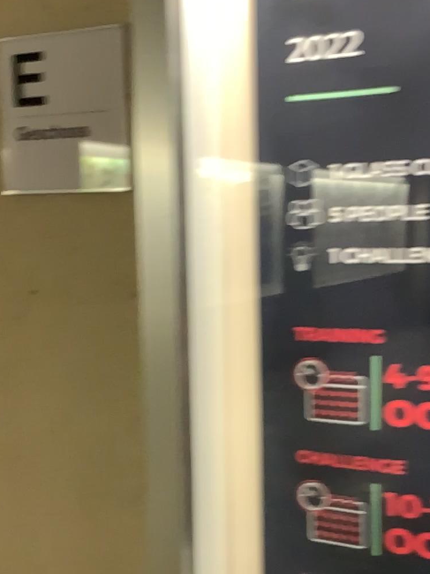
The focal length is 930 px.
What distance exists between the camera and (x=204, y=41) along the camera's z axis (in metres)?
1.11

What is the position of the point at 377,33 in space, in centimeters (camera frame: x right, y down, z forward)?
(18, -28, 104)

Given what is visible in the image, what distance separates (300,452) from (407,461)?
0.44 feet

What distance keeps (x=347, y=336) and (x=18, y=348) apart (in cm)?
53

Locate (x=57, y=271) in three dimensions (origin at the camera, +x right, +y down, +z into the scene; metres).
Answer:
(-0.22, -0.02, 1.32)

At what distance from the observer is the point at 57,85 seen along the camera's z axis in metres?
1.29

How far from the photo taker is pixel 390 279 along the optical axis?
3.44 ft

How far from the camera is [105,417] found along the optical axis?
129cm

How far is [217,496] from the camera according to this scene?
1173mm

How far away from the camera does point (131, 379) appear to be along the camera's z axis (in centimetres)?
123

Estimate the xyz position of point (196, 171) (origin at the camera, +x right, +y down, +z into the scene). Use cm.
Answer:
(-2, -13, 106)

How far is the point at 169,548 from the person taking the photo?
1.08 m

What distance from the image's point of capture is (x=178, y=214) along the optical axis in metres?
1.04

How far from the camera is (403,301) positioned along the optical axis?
3.42ft

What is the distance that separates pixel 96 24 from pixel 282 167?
0.35 m
